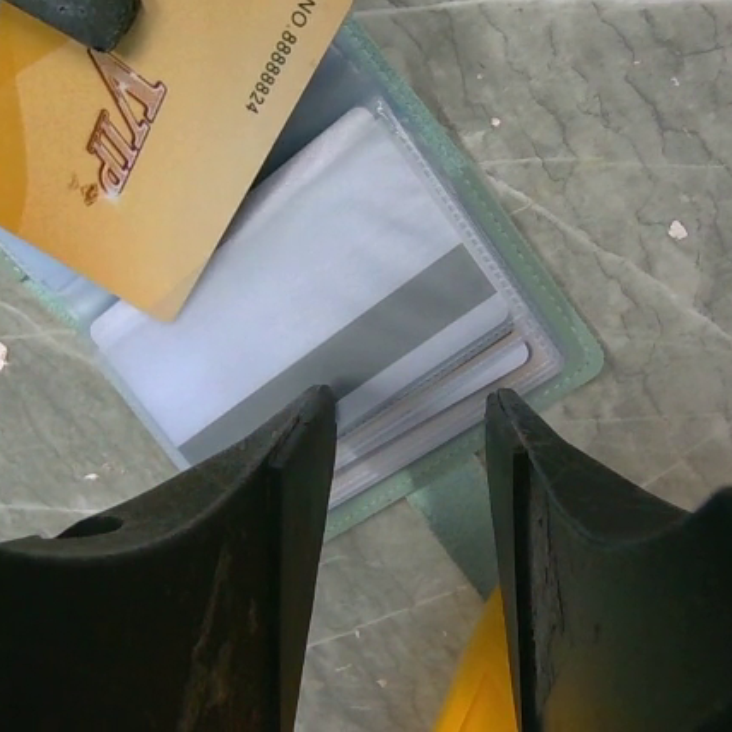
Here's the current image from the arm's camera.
<question>Left/right offset of the gold card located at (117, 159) with respect to the end effector? Give it in m. No need to be exact.</question>
<answer>left by 0.06</answer>
